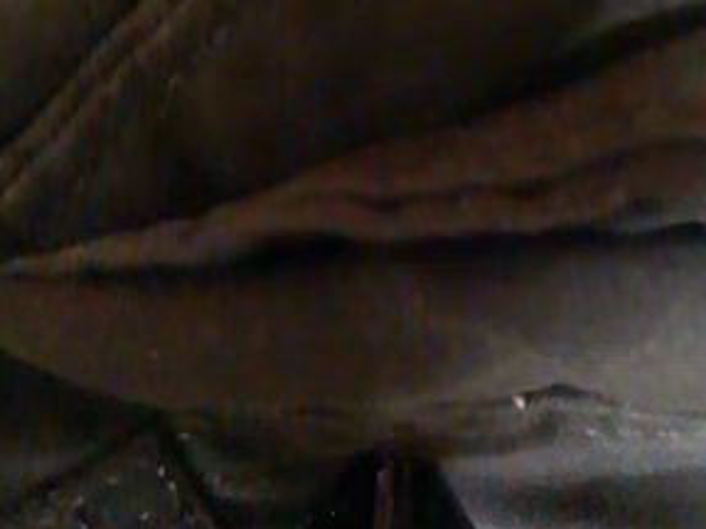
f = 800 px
The spot at x=453, y=503 and the spot at x=485, y=205: distance? (Unit: millimetres) Answer: 30 mm
How far into the scene is the spot at x=525, y=188, counting from the camera? (Unit: millimetres) Answer: 77 mm
Estimate depth: the spot at x=662, y=311. (Unit: millimetres) Answer: 78 mm
From the camera, how far is the spot at x=667, y=257? (Unit: millimetres) Answer: 80 mm
